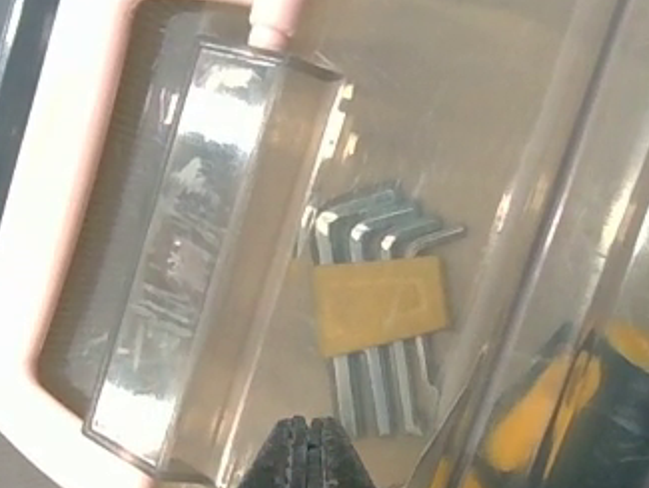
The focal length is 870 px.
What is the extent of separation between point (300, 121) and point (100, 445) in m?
0.075

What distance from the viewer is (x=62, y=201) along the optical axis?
18.1 cm

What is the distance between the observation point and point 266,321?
0.174m

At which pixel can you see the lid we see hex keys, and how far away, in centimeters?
(380, 315), 18.1 centimeters

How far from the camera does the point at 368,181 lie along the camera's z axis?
0.593 ft

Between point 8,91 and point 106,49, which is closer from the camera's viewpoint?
point 106,49

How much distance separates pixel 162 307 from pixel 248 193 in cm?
2.9

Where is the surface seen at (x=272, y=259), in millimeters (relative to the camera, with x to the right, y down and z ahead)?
(-10, 3, 174)

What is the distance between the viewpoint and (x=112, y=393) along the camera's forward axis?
6.79 inches

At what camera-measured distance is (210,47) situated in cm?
17.3

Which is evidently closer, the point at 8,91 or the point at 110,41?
the point at 110,41

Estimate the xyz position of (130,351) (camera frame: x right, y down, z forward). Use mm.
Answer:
(-39, 22, 173)

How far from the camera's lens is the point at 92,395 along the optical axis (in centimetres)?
17.4

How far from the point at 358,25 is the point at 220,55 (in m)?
0.028

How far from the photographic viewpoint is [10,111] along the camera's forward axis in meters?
0.201

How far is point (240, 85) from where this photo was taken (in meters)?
0.169

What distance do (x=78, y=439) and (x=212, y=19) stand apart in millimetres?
87

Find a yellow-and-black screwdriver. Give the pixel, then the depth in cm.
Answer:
(550, 445), 18.5 cm
